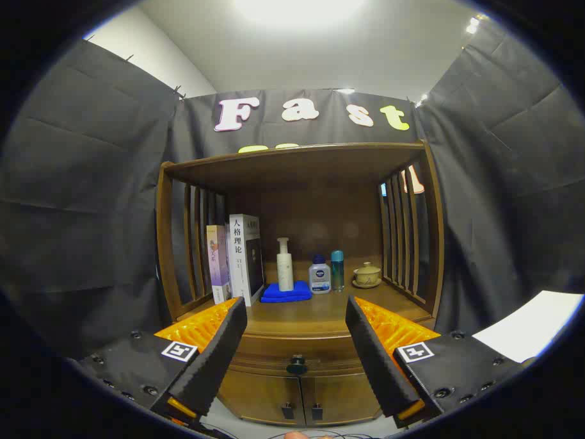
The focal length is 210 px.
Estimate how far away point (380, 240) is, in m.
0.67
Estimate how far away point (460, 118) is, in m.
0.87
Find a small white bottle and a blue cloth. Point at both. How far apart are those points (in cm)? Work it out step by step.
Small white bottle: pixel (318, 271), depth ≈ 56.3 cm
Blue cloth: pixel (301, 293), depth ≈ 52.1 cm
Offset in the image plane ≈ 7.6 cm
Depth offset = 56.3 - 52.1 = 4.2 cm
Distance = sqrt(offset in the image plane^2 + depth offset^2) = sqrt(7.6^2 + 4.2^2) = 8.7 cm
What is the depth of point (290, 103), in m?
1.19
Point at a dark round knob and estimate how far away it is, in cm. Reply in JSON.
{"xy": [295, 367], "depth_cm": 29.5}
